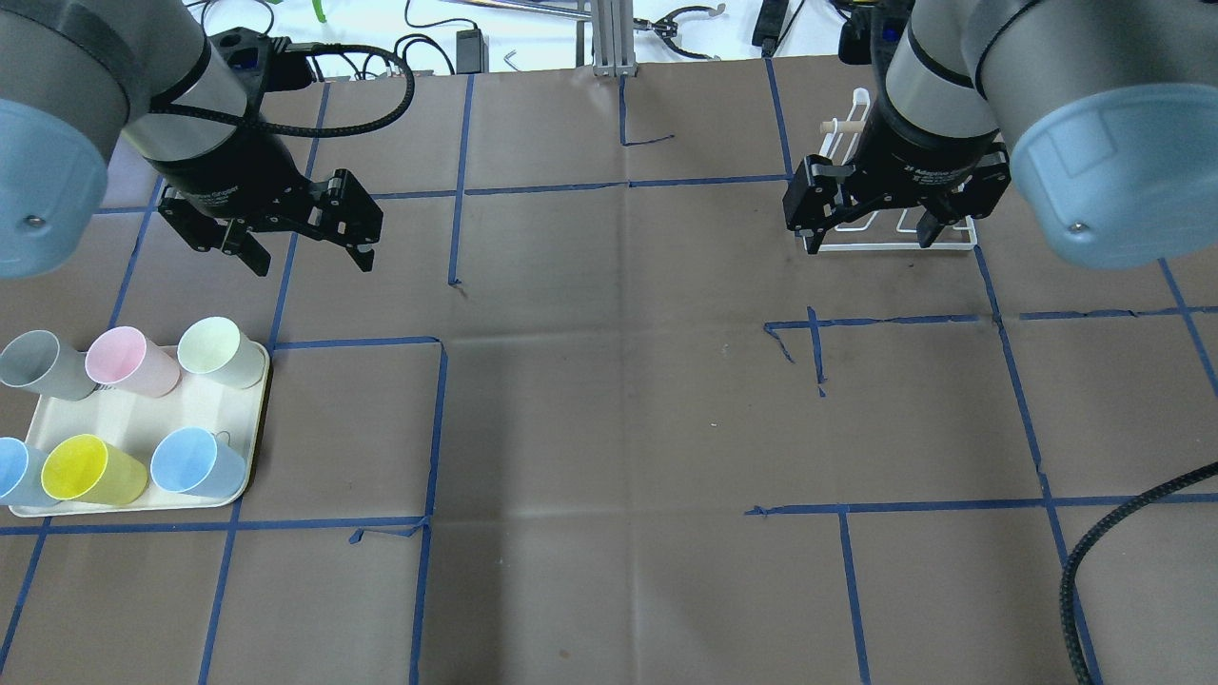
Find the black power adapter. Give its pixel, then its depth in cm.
(471, 46), 121.6 cm
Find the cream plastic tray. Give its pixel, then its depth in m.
(192, 446), 0.802 m
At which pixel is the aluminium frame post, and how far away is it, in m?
(614, 55), 1.033 m
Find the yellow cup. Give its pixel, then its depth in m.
(85, 468), 0.807 m
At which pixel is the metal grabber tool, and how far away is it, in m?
(666, 27), 1.204 m
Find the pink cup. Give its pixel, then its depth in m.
(120, 356), 0.864 m
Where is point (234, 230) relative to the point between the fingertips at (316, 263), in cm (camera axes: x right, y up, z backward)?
-2.9, 1.6, 7.2
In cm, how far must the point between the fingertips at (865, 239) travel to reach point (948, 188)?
12.4
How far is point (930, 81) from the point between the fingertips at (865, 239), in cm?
21.0
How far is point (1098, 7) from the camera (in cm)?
25.1
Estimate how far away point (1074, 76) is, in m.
0.250
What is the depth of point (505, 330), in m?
0.898
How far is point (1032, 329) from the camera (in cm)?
85.5
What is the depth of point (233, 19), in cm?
130.0
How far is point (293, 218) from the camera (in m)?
0.491
